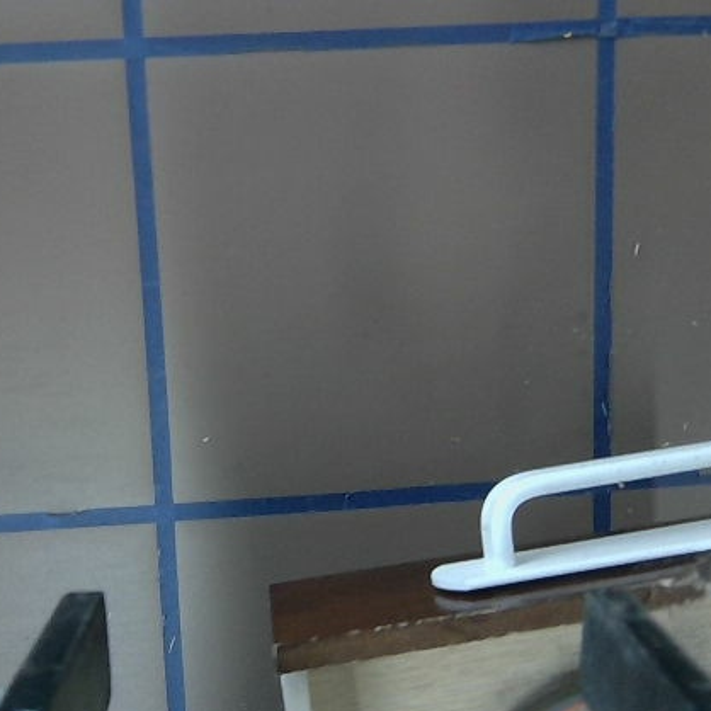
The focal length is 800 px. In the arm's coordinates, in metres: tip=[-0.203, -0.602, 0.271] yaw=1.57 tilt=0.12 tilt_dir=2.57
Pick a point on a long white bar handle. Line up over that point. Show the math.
Long white bar handle: pixel (499, 568)
Going straight down, the gripper lands at: (290, 424)
Offset right in the picture ≈ 0.065 m
Offset up in the picture ≈ -0.032 m
Picture right, in the arm's axes = (cos(yaw), sin(yaw)) = (cos(1.57), sin(1.57)) = (0.001, 1.000)
Picture up, in the arm's axes = (-sin(yaw), cos(yaw)) = (-1.000, 0.001)
Move = offset right × picture right + offset up × picture up = 0.065 × (0.001, 1.000) + (-0.032) × (-1.000, 0.001) = (0.032, 0.065) m
Goal = tip + move = (-0.203, -0.602) + (0.032, 0.065) = (-0.171, -0.537) m
Length of the move = √(0.032² + 0.065²) = 0.072 m
Lined up already (within 0.02 m)? 0.072 ≥ 0.02, so no
